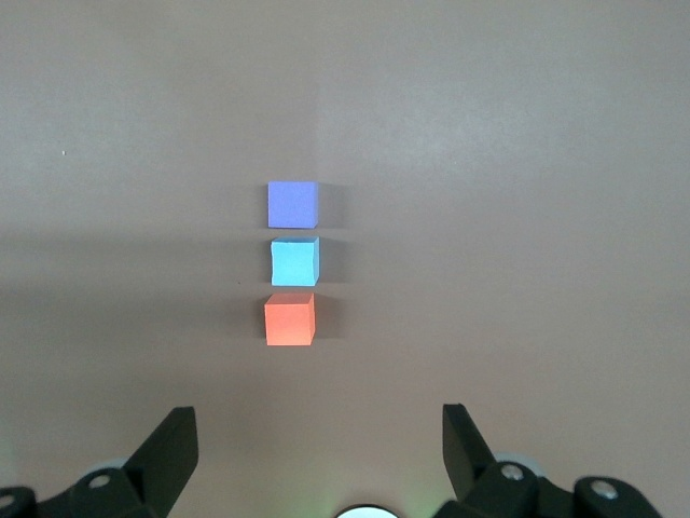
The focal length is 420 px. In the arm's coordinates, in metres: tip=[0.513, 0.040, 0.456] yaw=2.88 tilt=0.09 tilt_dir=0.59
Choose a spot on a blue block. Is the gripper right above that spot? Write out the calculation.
Blue block: pixel (295, 254)
Spot straight below the gripper: (355, 244)
Error right in the picture ≈ -0.079 m
Error up in the picture ≈ -0.005 m
Picture right, in the arm's axes = (cos(yaw), sin(yaw)) = (cos(2.88), sin(2.88)) = (-0.966, 0.259)
Picture up, in the arm's axes = (-sin(yaw), cos(yaw)) = (-0.259, -0.966)
Move = error right · picture right + error up · picture up = -0.079 · (-0.966, 0.259) + (-0.005) · (-0.259, -0.966) = (0.078, -0.016) m
Goal = tip + move = (0.513, 0.040) + (0.078, -0.016) = (0.591, 0.024) m
Distance to move = √(0.078² + (-0.016)²) = 0.080 m
Lined up (within 0.02 m)? 0.080 ≥ 0.02, so no
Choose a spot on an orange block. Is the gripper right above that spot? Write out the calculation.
Orange block: pixel (291, 321)
Spot straight below the gripper: (355, 244)
Error right in the picture ≈ -0.087 m
Error up in the picture ≈ -0.097 m
Picture right, in the arm's axes = (cos(yaw), sin(yaw)) = (cos(2.88), sin(2.88)) = (-0.966, 0.259)
Picture up, in the arm's axes = (-sin(yaw), cos(yaw)) = (-0.259, -0.966)
Move = error right · picture right + error up · picture up = -0.087 · (-0.966, 0.259) + (-0.097) · (-0.259, -0.966) = (0.109, 0.071) m
Goal = tip + move = (0.513, 0.040) + (0.109, 0.071) = (0.622, 0.111) m
Distance to move = √(0.109² + 0.071²) = 0.130 m
Lined up (within 0.02 m)? 0.130 ≥ 0.02, so no
